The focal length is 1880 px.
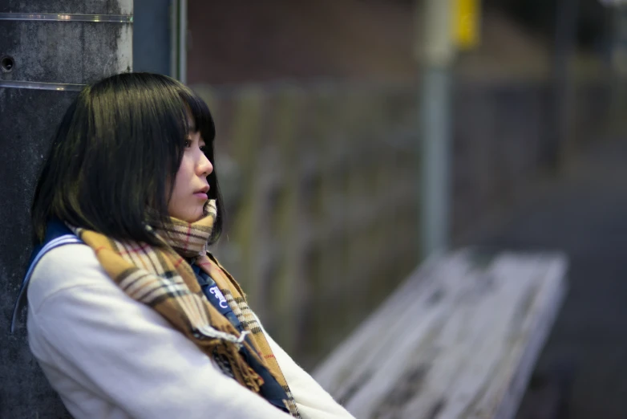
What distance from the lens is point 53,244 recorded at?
3164mm

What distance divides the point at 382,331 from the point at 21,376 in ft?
12.2

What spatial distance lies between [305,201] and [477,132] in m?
8.74

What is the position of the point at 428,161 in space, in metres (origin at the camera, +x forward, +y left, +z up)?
(13.05, -0.80, 0.33)

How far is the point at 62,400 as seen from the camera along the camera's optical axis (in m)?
3.62

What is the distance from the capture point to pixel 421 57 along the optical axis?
42.5 feet

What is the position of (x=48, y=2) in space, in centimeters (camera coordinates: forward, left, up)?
(370, 52, 41)

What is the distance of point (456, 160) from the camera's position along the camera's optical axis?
57.8ft

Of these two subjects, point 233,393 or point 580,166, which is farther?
point 580,166

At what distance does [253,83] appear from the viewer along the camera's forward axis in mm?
14930

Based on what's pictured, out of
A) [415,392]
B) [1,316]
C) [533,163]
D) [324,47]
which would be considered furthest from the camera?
[533,163]

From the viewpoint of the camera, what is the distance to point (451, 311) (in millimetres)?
8070

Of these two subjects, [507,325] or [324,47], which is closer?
[507,325]

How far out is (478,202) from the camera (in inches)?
787

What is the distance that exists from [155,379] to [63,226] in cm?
38

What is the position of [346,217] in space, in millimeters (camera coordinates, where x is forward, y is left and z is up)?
(12227, -217, -50)

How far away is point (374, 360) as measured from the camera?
6492mm

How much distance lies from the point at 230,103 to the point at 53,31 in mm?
5338

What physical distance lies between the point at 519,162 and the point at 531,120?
276 centimetres

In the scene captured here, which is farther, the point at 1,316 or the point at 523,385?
the point at 523,385

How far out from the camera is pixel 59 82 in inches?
146

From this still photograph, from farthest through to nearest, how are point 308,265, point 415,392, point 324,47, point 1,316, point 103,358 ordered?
point 324,47 → point 308,265 → point 415,392 → point 1,316 → point 103,358

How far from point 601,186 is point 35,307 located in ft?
76.2
